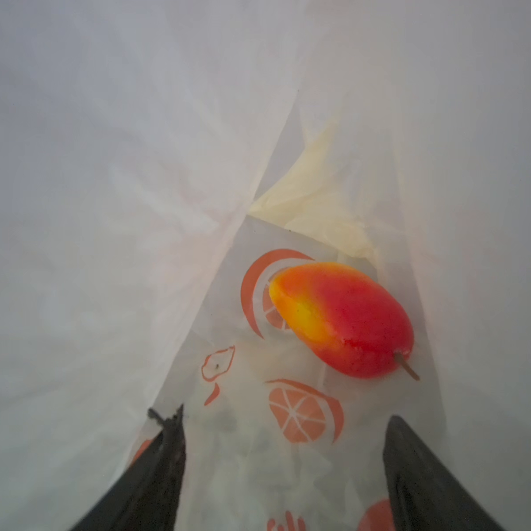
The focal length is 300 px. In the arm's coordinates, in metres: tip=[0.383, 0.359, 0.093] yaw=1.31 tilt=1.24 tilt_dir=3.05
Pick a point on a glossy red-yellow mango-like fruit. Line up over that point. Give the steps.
Glossy red-yellow mango-like fruit: pixel (355, 345)
Going straight down, the gripper lands at: (356, 474)
Offset right in the image ≈ 0.013 m
Offset up in the image ≈ 0.053 m
Image right, in the arm's axes = (cos(yaw), sin(yaw)) = (cos(1.31), sin(1.31)) = (0.258, 0.966)
Image up, in the arm's axes = (-sin(yaw), cos(yaw)) = (-0.966, 0.258)
Move = offset right * image right + offset up * image up = 0.013 * (0.258, 0.966) + 0.053 * (-0.966, 0.258) = (-0.048, 0.026) m
Goal = tip + move = (0.383, 0.359) + (-0.048, 0.026) = (0.335, 0.385) m
Distance to move = sqrt((-0.048)^2 + 0.026^2) = 0.055 m
Lined up before moving (within 0.02 m)? 0.055 >= 0.02, so no
